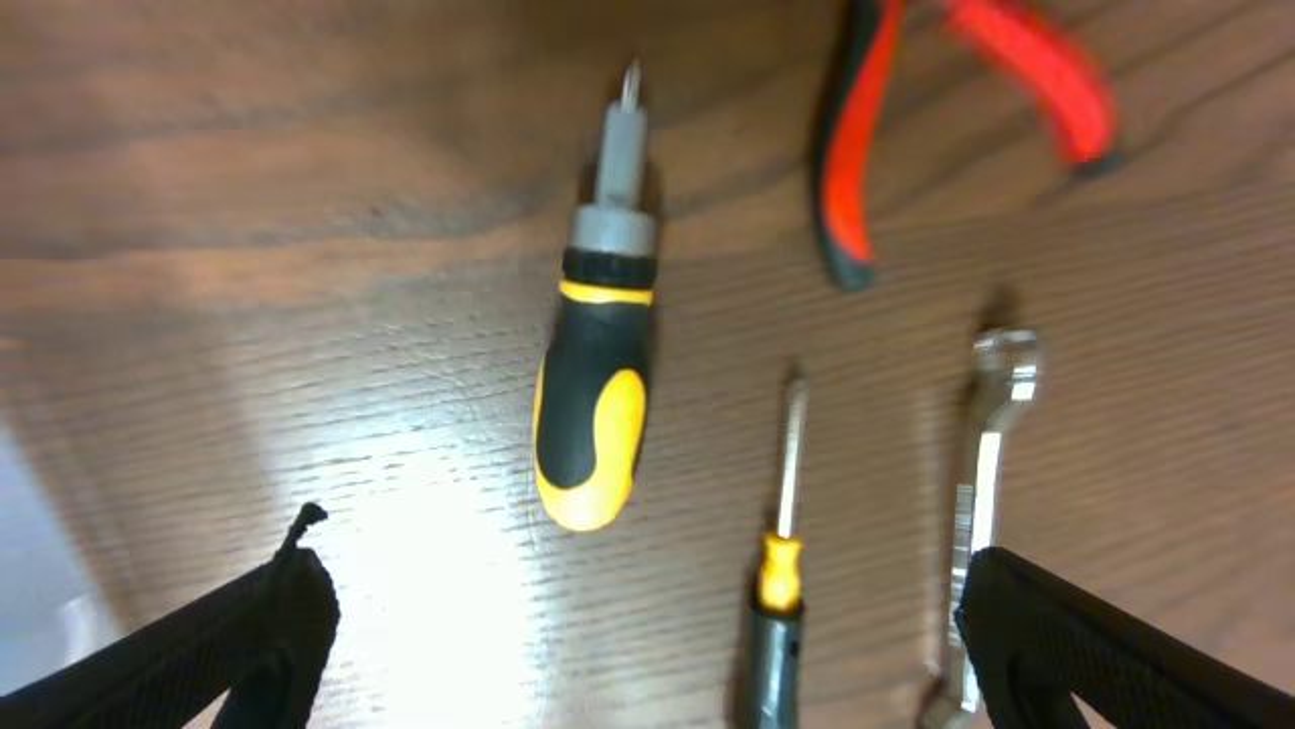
Determine the length of the yellow-handled screwdriver @ 591,391. Report lengths in inches. Digits only.
Answer:
4.8
Not the length, the width: how wide is the yellow-handled screwdriver @ 591,391, in inches? Digits only.
Answer:
1.0
What distance separates the yellow-handled screwdriver @ 591,391 from the camera, in inches? Digits only.
Answer:
6.4
